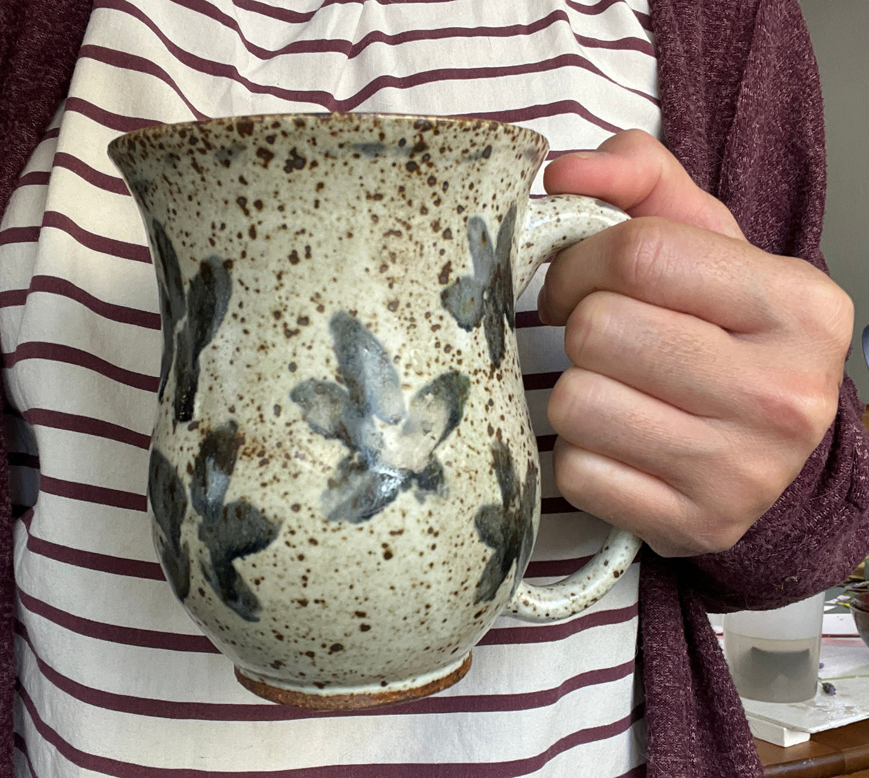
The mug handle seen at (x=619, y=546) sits 30.5 centimetres from the camera.
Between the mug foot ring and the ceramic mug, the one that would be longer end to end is the ceramic mug.
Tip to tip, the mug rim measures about 8.3 centimetres.
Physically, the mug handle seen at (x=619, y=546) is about 9.9 centimetres in length.
